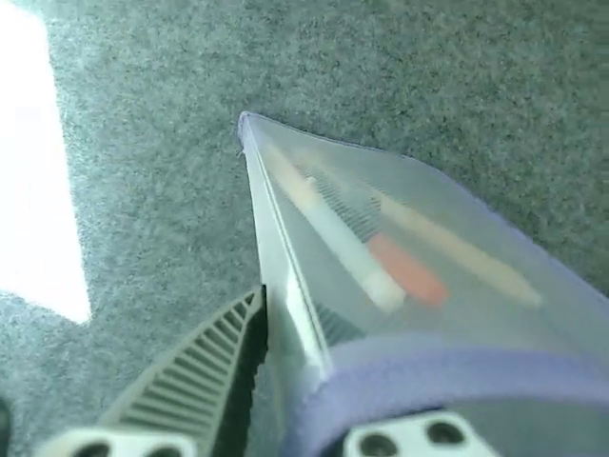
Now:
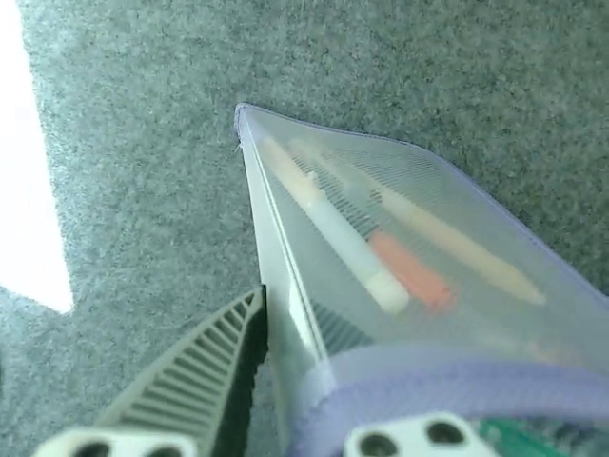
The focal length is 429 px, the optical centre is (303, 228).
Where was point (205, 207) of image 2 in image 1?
[221, 213]
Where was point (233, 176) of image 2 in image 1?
[249, 183]
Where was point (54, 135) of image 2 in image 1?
[76, 146]
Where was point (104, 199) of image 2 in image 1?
[123, 207]
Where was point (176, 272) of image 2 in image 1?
[193, 279]
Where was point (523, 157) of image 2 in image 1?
[527, 161]
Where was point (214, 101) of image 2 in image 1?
[231, 111]
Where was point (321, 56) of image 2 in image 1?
[331, 69]
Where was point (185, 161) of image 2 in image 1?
[202, 169]
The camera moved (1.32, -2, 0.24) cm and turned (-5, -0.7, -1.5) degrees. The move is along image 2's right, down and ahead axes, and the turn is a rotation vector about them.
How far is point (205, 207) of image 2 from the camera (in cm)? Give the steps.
In image 1: (221, 213)
Lens distortion: small
With the camera's turn undone = (221, 213) rotated by (5, 0.7, 1.5) degrees = (227, 173)
Disparity in y = 173 - 207 = -34 px
Pixels from centre = 173 - 228 = -55 px
Depth = (focal length × move down - pixels from centre × move ahead) / disparity = (429 × (-2) - (-55) × 0.24) / (-34) = (-858 - (-13.2)) / (-34) = -844.8 / (-34) = 24.8 cm
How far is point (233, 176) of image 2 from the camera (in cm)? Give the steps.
In image 1: (249, 183)
Lens distortion: small
With the camera's turn undone = (249, 183) rotated by (5, 0.7, 1.5) degrees = (255, 143)
Disparity in y = 143 - 176 = -33 px
Pixels from centre = 143 - 228 = -85 px
Depth = (focal length × move down - pixels from centre × move ahead) / disparity = (429 × (-2) - (-85) × 0.24) / (-33) = (-858 - (-20.4)) / (-33) = -837.6 / (-33) = 25.4 cm
